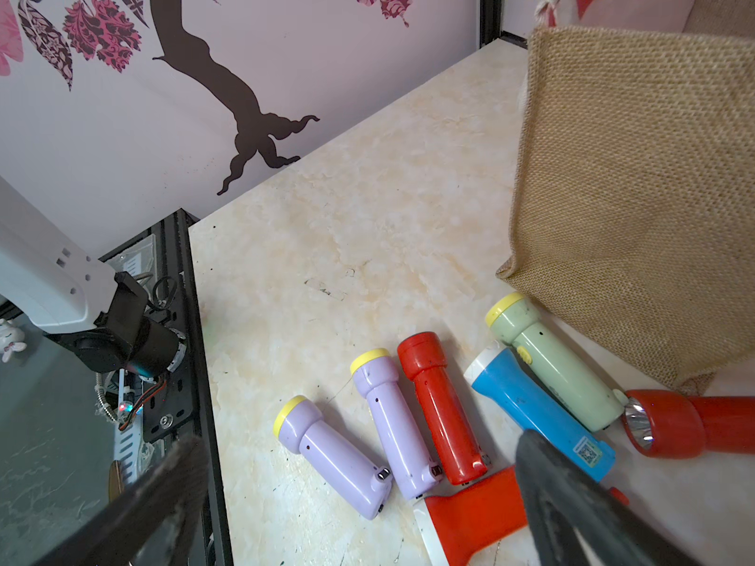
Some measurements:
Question: If a tracker's offset is estimated x minus true x (rightward positive), and it put the estimate on the lilac flashlight at 361,480 when the truth was the blue flashlight at 496,378, is the offset negative or positive?
Answer: Negative

Question: Listing them right to left as the camera sees them, which should I name first, the pale green flashlight at 594,403 or the red flashlight at 465,462?
Answer: The pale green flashlight

Question: Would cropping away the right half of the photo leave the pale green flashlight at 594,403 in it?
Answer: No

Question: To measure how far the red flashlight at 465,462 is from the gripper, holding the tape's zero end at the gripper, which way would the tape run as seen from the camera, left or right?
Answer: Right

Question: If the lilac flashlight at 361,480 tows the blue flashlight at 496,378 behind it, which way is the pair heading in the image, left or right?
Answer: Left

